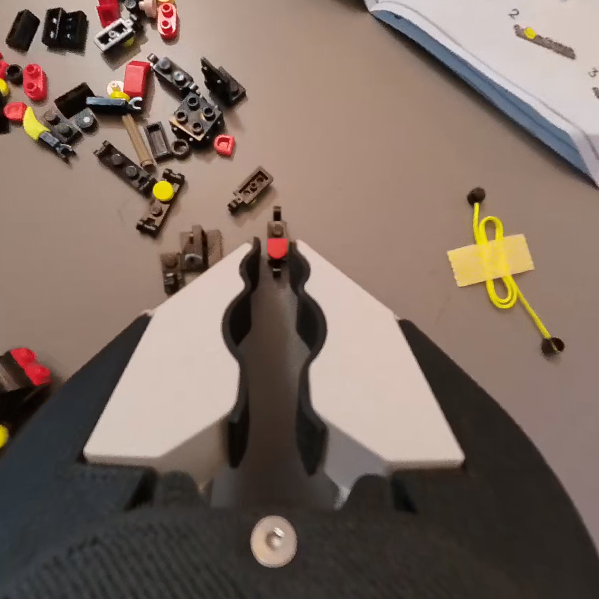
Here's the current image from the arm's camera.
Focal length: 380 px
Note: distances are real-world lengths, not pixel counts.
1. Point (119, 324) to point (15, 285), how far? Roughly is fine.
0.04 m.
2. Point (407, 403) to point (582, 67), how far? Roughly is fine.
0.19 m.
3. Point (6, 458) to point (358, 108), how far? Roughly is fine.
0.17 m.
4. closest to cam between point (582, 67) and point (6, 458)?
Point (6, 458).
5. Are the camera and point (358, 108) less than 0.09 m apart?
No.
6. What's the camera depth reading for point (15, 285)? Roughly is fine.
0.15 m.
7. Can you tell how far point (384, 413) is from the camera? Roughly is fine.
0.07 m.
